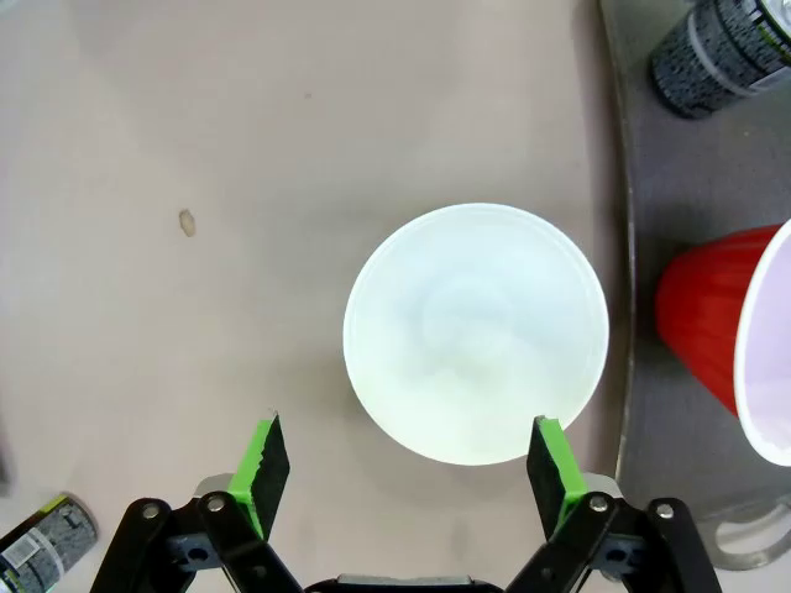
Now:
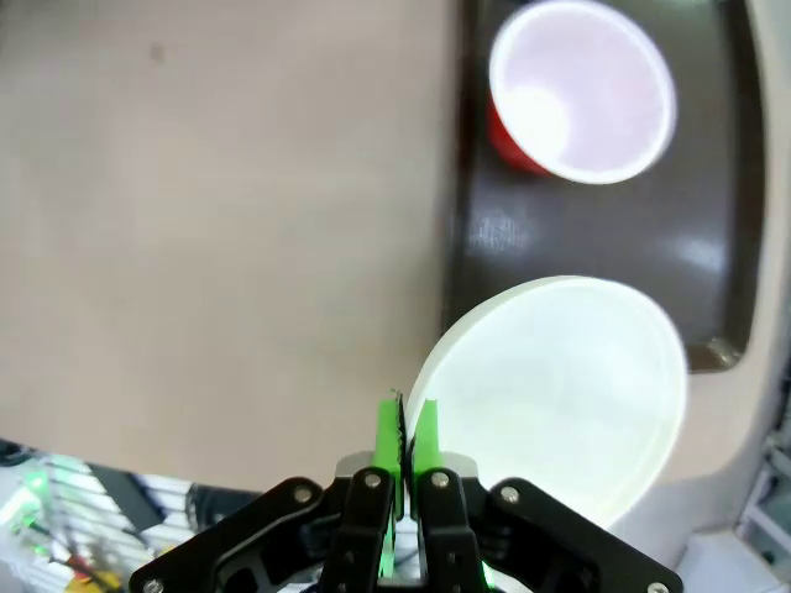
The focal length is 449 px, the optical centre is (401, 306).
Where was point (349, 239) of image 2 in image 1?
[493, 464]
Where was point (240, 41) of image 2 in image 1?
[311, 204]
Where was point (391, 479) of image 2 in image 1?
on the gripper
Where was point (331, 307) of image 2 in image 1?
[473, 533]
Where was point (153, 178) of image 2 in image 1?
[226, 397]
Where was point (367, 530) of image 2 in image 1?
on the gripper
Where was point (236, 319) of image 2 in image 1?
[359, 550]
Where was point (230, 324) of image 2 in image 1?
[352, 554]
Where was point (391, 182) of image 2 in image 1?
hidden
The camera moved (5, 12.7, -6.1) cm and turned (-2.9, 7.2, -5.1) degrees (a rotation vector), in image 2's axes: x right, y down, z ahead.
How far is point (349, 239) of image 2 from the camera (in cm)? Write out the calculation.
Same point in image 1: (493, 464)
Lens distortion: too large to triangulate
Depth by eye ≈ 31.0 cm
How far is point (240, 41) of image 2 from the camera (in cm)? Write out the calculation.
Same point in image 1: (311, 204)
Lens distortion: too large to triangulate
Depth by eye ≈ 27.9 cm
